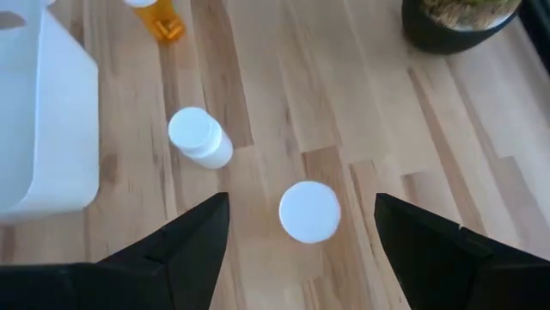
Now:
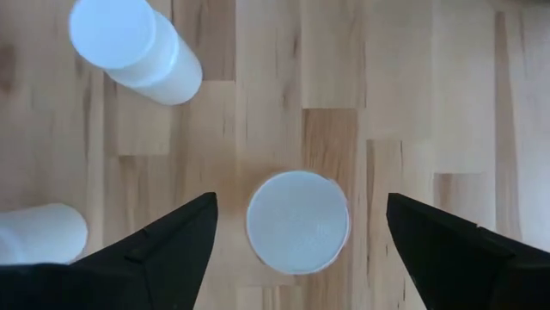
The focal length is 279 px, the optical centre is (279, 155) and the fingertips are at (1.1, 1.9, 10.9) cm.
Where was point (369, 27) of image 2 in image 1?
[331, 94]
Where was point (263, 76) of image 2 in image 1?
[271, 138]
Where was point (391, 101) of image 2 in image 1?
[357, 136]
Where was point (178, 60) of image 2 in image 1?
[222, 138]
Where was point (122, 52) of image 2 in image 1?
[197, 138]
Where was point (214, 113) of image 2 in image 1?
[244, 168]
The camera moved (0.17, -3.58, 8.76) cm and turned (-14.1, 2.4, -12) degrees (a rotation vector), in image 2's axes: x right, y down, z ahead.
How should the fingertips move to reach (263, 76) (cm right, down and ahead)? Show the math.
Same point in image 1: (271, 138)
Lens distortion: small, but the point shifts too little to triangulate reliably
Depth by eye: about 18.5 cm
Right of the camera = (x - centre x) * depth / focal length = (263 - 279) * 18.5 / 279 = -1.1 cm
Down from the camera = (y - centre y) * depth / focal length = (76 - 155) * 18.5 / 279 = -5.2 cm
From the fingertips = (right, down, depth) - fingertips = (-1.1, -5.2, 18.5) - (1.1, 1.9, 10.9) = (-2.2, -7.1, 7.6) cm
Between the fingers? no
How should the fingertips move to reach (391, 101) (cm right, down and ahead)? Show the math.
Same point in image 1: (357, 136)
Lens distortion: small
Corrected for the turn = (357, 136) rotated by (14.1, -2.4, 12) degrees = (357, 82)
Parallax in x = 357 - 391 = -34 px
Pixels from centre = 357 - 279 = 78 px
Depth = (focal length * move right - pixels from centre * move ahead) / parallax = (279 * 0.17 - 78 * 8.76) / (-34) = (47.43 - 683.28) / (-34) = -635.85 / (-34) = 18.7 cm
Right of the camera = (x - centre x) * depth / focal length = (391 - 279) * 18.7 / 279 = 7.5 cm
Down from the camera = (y - centre y) * depth / focal length = (101 - 155) * 18.7 / 279 = -3.6 cm
From the fingertips = (right, down, depth) - fingertips = (7.5, -3.6, 18.7) - (1.1, 1.9, 10.9) = (6.4, -5.5, 7.8) cm
Between the fingers? no
